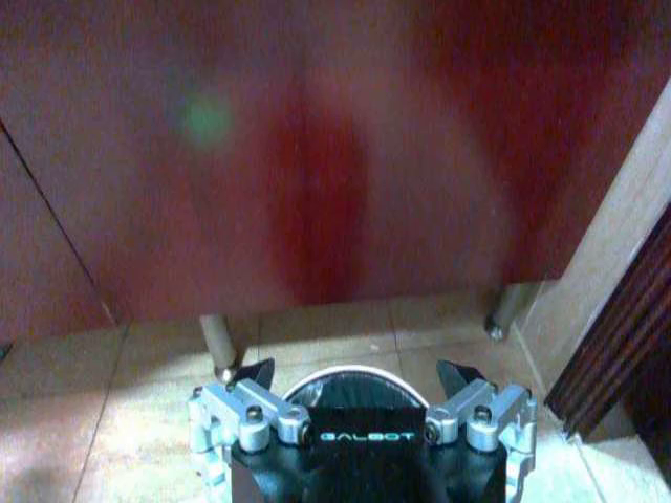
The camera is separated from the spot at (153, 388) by 0.705 meters.
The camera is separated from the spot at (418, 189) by 0.476 meters.
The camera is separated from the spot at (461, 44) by 0.378 meters.
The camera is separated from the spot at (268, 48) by 0.357 meters.
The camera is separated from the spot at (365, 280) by 0.564 meters.
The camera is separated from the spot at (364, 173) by 0.453 meters.
